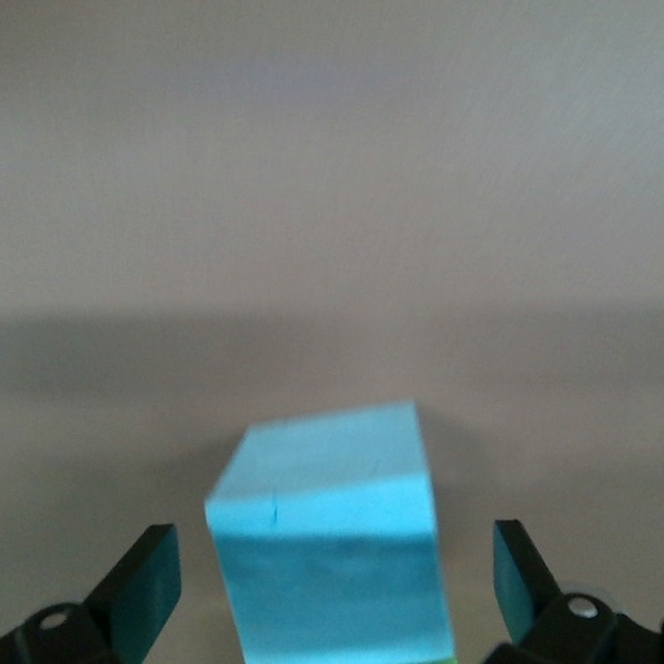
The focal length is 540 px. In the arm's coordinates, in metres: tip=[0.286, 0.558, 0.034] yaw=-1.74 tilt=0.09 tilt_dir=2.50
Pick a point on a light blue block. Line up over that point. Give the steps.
Light blue block: pixel (320, 511)
Where the gripper would land: (338, 529)
Offset right in the image: about -0.002 m
Offset up in the image: about 0.020 m
Image right, in the arm's axes = (cos(yaw), sin(yaw)) = (cos(-1.74), sin(-1.74)) = (-0.168, -0.986)
Image up, in the arm's axes = (-sin(yaw), cos(yaw)) = (0.986, -0.168)
Move = offset right * image right + offset up * image up = -0.002 * (-0.168, -0.986) + 0.020 * (0.986, -0.168) = (0.020, -0.001) m
Target = tip + move = (0.286, 0.558) + (0.020, -0.001) = (0.306, 0.557) m
Length of the move = sqrt(0.020^2 + (-0.001)^2) = 0.02002 m
Already lined up (within 0.02 m)? 0.02002 >= 0.02, so no
